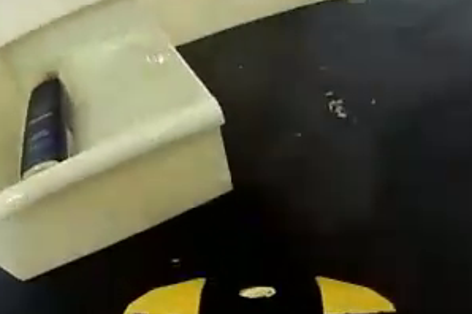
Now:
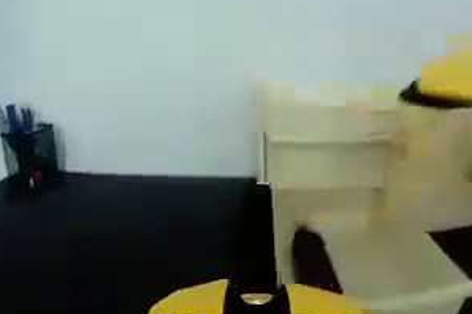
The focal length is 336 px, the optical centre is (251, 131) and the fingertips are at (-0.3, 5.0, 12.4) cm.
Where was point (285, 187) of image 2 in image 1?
[7, 40]
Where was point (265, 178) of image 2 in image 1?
out of view
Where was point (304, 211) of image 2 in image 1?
[41, 59]
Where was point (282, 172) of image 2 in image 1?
out of view
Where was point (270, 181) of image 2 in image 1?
out of view
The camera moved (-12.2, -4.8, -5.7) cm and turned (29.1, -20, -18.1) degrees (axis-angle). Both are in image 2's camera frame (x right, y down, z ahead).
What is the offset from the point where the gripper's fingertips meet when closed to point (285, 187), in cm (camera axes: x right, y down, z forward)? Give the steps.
Match in image 1: (7, 40)
Lens distortion: too large to triangulate
Estimated depth ≈ 32.4 cm
Right of the camera ≈ 3.4 cm
Down from the camera ≈ 5.5 cm
Offset = (right, down, depth) - fingertips = (3.4, 5.5, 32.4) - (-0.3, 5.0, 12.4) = (3.7, 0.5, 20.0) cm
Between the fingers? no
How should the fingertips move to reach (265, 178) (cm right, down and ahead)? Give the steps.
Match in image 1: out of view, so can't triangulate
Estimated depth ≈ 32.2 cm
Right of the camera = (x - centre x) * depth / focal length = (265 - 251) * 32.2 / 336 = 1.3 cm
Down from the camera = (y - centre y) * depth / focal length = (178 - 131) * 32.2 / 336 = 4.5 cm
Offset = (right, down, depth) - fingertips = (1.3, 4.5, 32.2) - (-0.3, 5.0, 12.4) = (1.6, -0.5, 19.8) cm
Between the fingers? no
